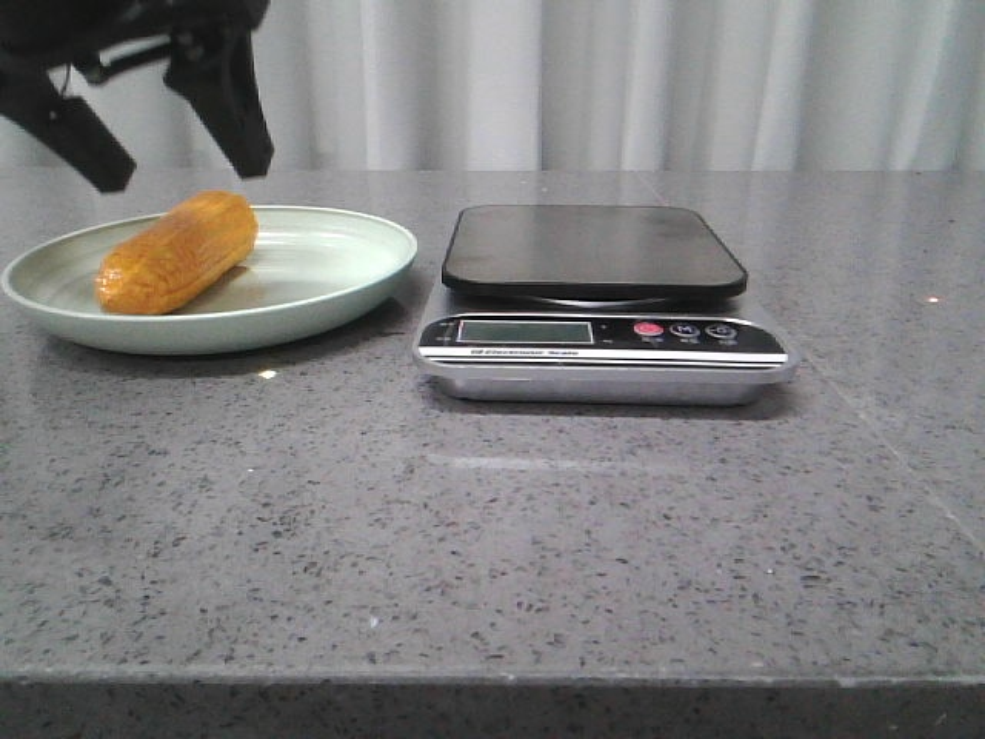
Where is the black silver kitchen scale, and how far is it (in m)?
(574, 294), 0.323 m
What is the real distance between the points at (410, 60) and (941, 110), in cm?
52.1
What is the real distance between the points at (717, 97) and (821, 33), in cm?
12.0
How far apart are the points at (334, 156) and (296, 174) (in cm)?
6.1
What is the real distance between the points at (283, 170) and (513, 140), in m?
0.238
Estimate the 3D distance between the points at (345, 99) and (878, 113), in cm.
55.8
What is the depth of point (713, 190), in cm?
83.6
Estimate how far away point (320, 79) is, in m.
0.811
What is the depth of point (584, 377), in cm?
27.6
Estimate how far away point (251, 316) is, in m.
0.308
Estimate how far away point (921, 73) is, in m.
0.727
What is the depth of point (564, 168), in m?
0.837
